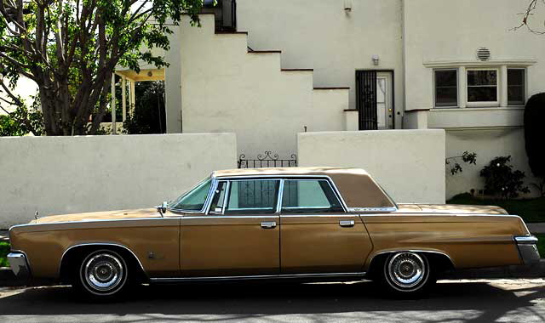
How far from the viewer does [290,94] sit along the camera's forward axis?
16047mm

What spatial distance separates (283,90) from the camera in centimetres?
1605

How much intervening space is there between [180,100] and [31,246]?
9.59 meters

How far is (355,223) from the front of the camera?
816 centimetres

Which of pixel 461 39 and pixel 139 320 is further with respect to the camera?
pixel 461 39

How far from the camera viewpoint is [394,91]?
1750cm

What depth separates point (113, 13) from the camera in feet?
42.7

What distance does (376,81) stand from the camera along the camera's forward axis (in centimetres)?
1761

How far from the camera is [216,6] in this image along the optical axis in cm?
1764

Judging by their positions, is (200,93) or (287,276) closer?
(287,276)

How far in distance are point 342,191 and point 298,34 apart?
9573mm

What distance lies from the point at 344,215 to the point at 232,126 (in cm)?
823

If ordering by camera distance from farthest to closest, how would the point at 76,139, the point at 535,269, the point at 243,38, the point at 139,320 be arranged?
the point at 243,38, the point at 76,139, the point at 535,269, the point at 139,320

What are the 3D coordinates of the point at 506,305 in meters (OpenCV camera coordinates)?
(2.57, 1.59, 7.99)

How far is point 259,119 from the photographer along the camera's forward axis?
52.9 feet

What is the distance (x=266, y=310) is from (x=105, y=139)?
682cm

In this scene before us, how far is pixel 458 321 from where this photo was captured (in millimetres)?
7195

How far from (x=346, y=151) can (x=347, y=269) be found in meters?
6.01

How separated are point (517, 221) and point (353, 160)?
19.4 feet

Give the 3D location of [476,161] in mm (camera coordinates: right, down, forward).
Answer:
(4860, 10, 17281)

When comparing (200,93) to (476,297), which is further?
(200,93)

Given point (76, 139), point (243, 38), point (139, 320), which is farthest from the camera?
point (243, 38)

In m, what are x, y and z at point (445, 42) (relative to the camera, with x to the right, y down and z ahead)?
(4.11, -2.82, 17.19)
